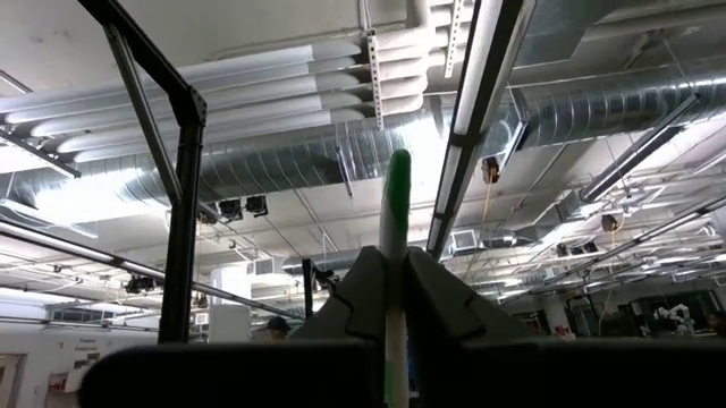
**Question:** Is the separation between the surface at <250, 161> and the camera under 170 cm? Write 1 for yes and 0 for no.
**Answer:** 0

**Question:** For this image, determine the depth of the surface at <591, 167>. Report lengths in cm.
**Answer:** The surface at <591, 167> appears at a camera distance of 426.2 cm.

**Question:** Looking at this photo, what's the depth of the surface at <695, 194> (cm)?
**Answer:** In camera coordinates, the surface at <695, 194> has a depth of 504.9 cm.

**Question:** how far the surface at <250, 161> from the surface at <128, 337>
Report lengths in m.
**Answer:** The estimated distance from the surface at <128, 337> to the surface at <250, 161> is 5.212 m.

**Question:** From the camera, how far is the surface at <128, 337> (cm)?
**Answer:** The surface at <128, 337> is at a depth of 606.5 cm.

